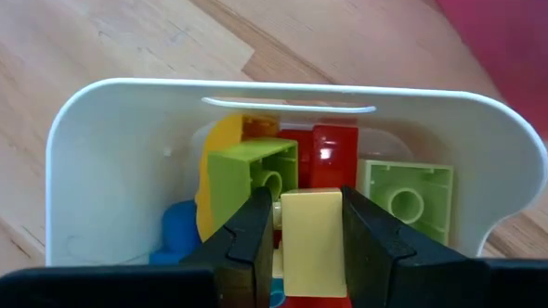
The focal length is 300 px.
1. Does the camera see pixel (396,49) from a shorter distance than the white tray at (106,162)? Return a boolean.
false
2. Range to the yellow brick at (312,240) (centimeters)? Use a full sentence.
In camera coordinates, the yellow brick at (312,240) has a depth of 9.4 centimeters.
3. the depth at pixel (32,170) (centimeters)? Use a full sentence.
Looking through the camera, pixel (32,170) is about 18.9 centimeters away.
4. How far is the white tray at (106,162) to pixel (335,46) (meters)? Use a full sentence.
Measured point to point, the white tray at (106,162) and pixel (335,46) are 0.120 meters apart.
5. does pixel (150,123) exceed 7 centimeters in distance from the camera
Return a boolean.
true
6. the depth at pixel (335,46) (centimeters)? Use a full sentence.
Relative to the camera, pixel (335,46) sits at a depth of 15.7 centimeters.
